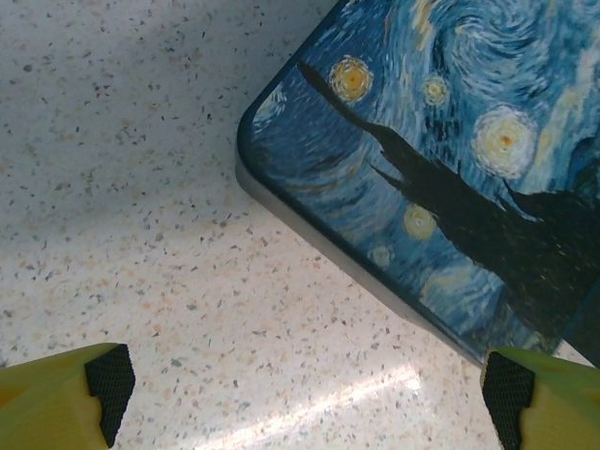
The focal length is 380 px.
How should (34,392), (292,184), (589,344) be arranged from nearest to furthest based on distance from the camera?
(34,392)
(292,184)
(589,344)

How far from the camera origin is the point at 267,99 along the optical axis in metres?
0.107

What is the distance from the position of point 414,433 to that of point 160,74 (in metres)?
0.219

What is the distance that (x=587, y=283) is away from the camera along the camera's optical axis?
0.420ft

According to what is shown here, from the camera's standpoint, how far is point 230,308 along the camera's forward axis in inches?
6.97

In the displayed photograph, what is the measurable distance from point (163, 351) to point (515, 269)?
14.8 cm

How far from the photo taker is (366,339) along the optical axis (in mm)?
191

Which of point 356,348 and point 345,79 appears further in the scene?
point 356,348

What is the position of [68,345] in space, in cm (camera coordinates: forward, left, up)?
(16.3, 10.1, -5.2)

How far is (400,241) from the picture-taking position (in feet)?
0.373

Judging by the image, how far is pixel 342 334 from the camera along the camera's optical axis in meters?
0.189

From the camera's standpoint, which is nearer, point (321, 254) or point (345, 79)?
point (345, 79)

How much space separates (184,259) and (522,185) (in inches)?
5.45

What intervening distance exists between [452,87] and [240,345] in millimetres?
140

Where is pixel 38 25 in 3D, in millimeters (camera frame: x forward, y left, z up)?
(159, 112, 85)

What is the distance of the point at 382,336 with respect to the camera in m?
0.193

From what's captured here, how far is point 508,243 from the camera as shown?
0.122 meters

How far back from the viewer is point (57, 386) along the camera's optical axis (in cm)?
6.8

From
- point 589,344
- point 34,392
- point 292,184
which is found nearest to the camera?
point 34,392

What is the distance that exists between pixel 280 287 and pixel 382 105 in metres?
0.102

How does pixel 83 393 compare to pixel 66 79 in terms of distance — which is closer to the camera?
pixel 83 393

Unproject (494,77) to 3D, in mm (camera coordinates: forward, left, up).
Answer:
(121, -63, 48)

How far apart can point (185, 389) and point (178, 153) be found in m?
0.109
